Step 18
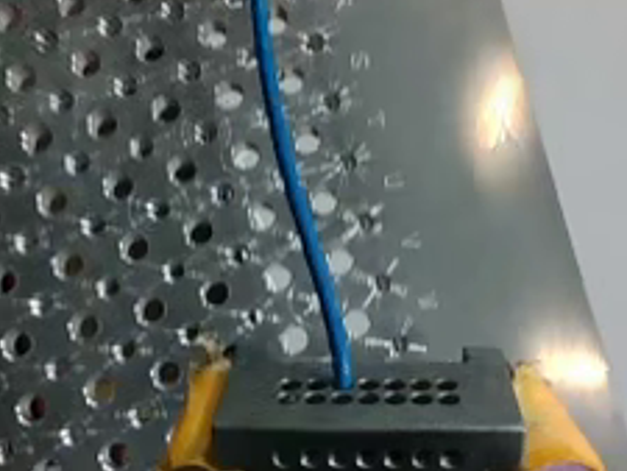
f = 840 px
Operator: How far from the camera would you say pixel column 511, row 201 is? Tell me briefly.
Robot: Roughly 26.3cm.
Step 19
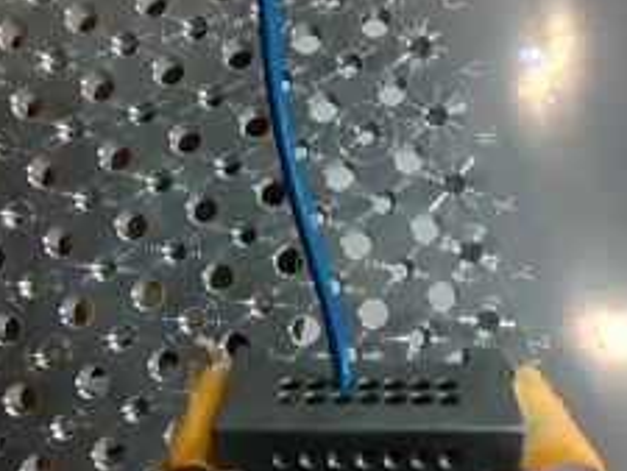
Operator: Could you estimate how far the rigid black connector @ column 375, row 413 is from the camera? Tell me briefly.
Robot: Roughly 10.6cm from the viewpoint.
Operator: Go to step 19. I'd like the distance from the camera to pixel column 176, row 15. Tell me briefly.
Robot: About 24.3cm.
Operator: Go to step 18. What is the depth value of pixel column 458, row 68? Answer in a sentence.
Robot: Pixel column 458, row 68 sits about 27.0cm away.
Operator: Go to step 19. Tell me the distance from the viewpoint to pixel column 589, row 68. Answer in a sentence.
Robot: The camera is 23.8cm from pixel column 589, row 68.
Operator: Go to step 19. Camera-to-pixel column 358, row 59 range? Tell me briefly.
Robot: Roughly 24.1cm from the viewpoint.
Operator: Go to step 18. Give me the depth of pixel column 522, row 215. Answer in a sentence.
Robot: Pixel column 522, row 215 sits about 26.2cm away.
